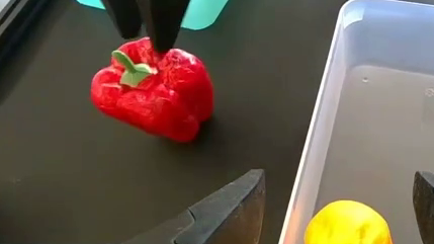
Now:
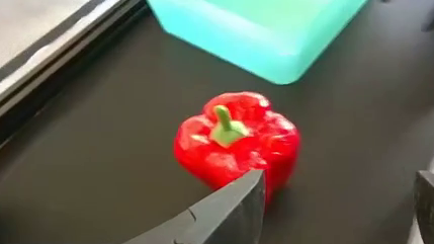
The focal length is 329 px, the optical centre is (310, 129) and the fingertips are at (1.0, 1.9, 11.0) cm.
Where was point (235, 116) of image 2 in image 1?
[139, 59]
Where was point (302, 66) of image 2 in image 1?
[217, 7]
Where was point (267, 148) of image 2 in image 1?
[172, 79]
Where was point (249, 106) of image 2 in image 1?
[151, 48]
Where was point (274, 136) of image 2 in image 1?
[176, 67]
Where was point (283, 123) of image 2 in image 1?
[184, 55]
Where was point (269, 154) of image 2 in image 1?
[175, 84]
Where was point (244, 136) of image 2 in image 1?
[149, 73]
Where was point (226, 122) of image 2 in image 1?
[129, 65]
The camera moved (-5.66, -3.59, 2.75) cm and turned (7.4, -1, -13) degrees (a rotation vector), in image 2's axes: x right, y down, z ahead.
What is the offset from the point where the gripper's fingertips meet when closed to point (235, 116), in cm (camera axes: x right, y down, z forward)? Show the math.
Match in image 1: (139, 59)
Lens distortion: small
Without the rotation = (139, 59) rotated by (-7.4, 1, 13) degrees = (165, 68)
Parallax in x = 165 - 235 = -70 px
Pixels from centre = 165 - 310 = -145 px
Depth = (focal length * move right - pixels from centre * move ahead) / parallax = (329 * (-5.66) - (-145) * 2.75) / (-70) = (-1862.14 - (-398.75)) / (-70) = -1463.39 / (-70) = 20.9 cm
Right of the camera = (x - centre x) * depth / focal length = (235 - 310) * 20.9 / 329 = -4.8 cm
Down from the camera = (y - centre y) * depth / focal length = (116 - 129) * 20.9 / 329 = -0.8 cm
From the fingertips = (right, down, depth) - fingertips = (-4.8, -0.8, 20.9) - (1.0, 1.9, 11.0) = (-5.8, -2.7, 9.9) cm
Is that point where the fingertips would close? no
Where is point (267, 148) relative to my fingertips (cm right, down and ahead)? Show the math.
Match in image 1: (172, 79)
Lens distortion: small
Without the rotation = (172, 79) rotated by (-7.4, 1, 13) degrees = (191, 93)
Parallax in x = 191 - 267 = -76 px
Pixels from centre = 191 - 310 = -119 px
Depth = (focal length * move right - pixels from centre * move ahead) / parallax = (329 * (-5.66) - (-119) * 2.75) / (-76) = (-1862.14 - (-327.25)) / (-76) = -1534.89 / (-76) = 20.2 cm
Right of the camera = (x - centre x) * depth / focal length = (267 - 310) * 20.2 / 329 = -2.6 cm
Down from the camera = (y - centre y) * depth / focal length = (148 - 129) * 20.2 / 329 = 1.2 cm
From the fingertips = (right, down, depth) - fingertips = (-2.6, 1.2, 20.2) - (1.0, 1.9, 11.0) = (-3.6, -0.7, 9.2) cm
Is that point where the fingertips would close? no
